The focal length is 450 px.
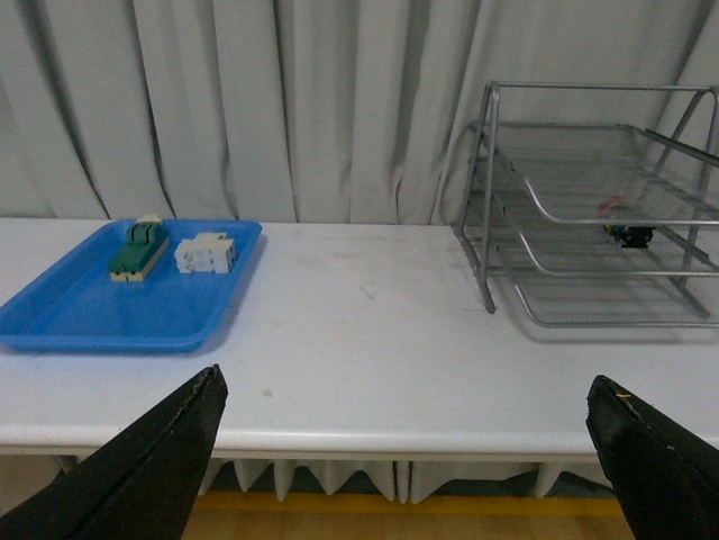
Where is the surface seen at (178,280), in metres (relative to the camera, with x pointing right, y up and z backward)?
(-0.260, -0.006, -0.642)

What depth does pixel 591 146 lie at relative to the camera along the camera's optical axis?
2.154 ft

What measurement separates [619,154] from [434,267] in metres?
0.320

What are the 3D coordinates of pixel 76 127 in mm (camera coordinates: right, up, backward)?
(-459, 242, -722)

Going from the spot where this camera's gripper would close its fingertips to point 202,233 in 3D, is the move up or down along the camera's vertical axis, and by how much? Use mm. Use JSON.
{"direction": "up", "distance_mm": 88}

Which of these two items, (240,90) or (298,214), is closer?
(240,90)

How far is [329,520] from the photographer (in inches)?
44.37

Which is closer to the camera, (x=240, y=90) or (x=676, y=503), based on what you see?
(x=676, y=503)

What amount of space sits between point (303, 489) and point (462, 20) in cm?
113.4

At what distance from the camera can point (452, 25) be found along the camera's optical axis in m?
0.623

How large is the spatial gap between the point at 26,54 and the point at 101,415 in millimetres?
549

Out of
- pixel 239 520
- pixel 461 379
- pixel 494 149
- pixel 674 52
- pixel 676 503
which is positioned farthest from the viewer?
pixel 239 520

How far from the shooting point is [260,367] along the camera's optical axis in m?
0.491

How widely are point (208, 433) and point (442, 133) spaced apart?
0.699 m

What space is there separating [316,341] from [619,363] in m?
0.347

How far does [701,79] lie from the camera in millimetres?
639

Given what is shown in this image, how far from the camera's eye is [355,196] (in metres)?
0.783

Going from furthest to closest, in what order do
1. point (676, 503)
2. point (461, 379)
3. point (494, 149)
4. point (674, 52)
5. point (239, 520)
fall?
point (239, 520) → point (674, 52) → point (494, 149) → point (461, 379) → point (676, 503)

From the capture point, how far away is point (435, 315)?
1.893ft

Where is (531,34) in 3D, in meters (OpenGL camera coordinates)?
(0.243, 0.340, -0.625)

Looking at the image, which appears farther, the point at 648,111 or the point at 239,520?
the point at 239,520

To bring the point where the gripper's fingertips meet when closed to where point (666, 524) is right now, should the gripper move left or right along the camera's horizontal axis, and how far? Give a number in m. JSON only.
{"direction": "right", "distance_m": 0.045}

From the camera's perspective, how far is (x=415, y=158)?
0.743 metres

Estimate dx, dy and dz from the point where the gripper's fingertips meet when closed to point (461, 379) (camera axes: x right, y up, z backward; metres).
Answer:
(0.100, -0.088, -0.375)

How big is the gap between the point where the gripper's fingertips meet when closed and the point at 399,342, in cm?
43.4

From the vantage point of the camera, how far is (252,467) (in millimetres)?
1148

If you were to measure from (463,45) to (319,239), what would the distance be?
0.370 m
